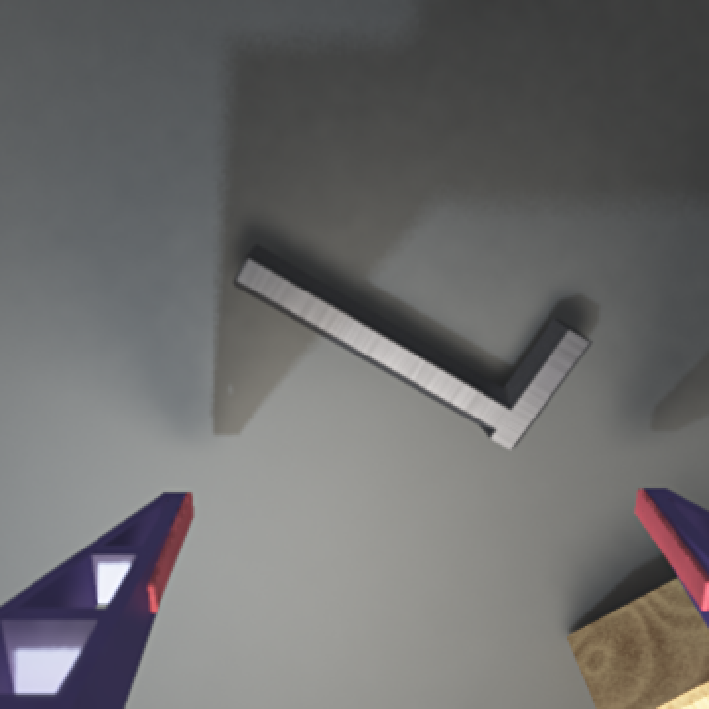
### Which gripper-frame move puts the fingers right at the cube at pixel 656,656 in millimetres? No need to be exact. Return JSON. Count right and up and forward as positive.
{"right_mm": 48, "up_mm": -32, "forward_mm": -3}

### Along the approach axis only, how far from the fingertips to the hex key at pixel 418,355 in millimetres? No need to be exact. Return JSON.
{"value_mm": 8}

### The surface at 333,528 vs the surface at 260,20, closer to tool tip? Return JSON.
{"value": "surface at 333,528"}

